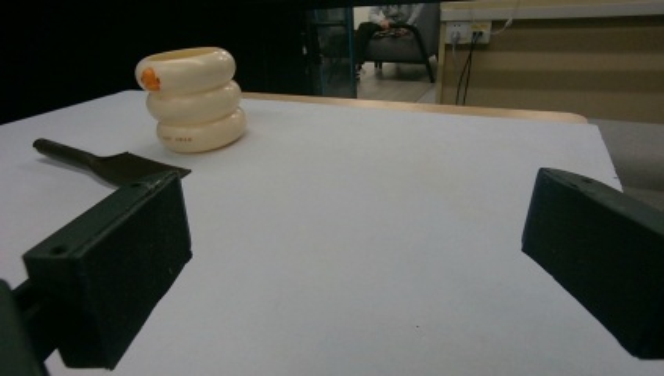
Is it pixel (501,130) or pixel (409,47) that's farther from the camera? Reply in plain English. I'd go with pixel (409,47).
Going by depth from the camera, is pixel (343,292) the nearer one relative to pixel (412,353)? No.
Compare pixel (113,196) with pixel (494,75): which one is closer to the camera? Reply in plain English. It looks like pixel (113,196) is nearer.
